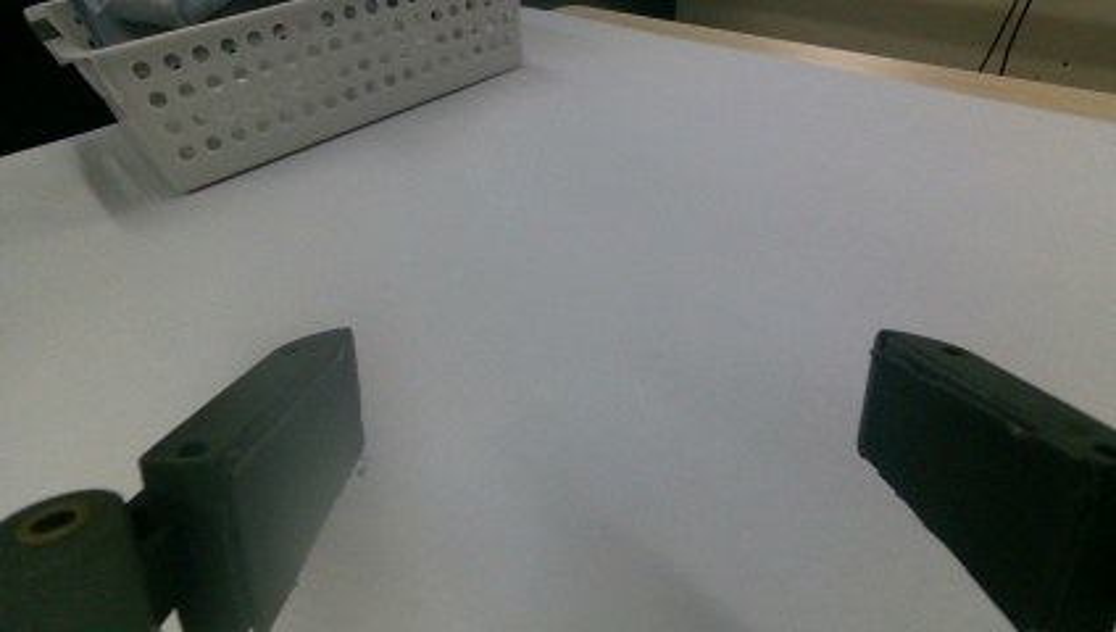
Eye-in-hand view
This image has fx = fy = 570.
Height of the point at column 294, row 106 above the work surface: 1in
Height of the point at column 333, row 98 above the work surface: 1in
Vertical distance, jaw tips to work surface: 3in
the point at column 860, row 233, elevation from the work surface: 0in
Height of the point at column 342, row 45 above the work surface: 2in
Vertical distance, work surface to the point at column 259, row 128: 1in
